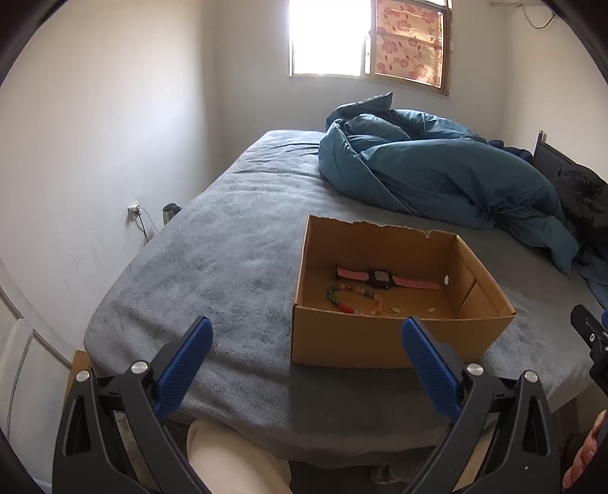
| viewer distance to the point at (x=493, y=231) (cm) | 64.4 |
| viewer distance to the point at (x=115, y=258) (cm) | 95.1 |
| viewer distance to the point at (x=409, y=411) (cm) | 22.7 |
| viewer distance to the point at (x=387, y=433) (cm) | 20.9 |
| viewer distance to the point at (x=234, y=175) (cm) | 82.7 |
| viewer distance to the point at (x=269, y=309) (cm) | 35.6 |
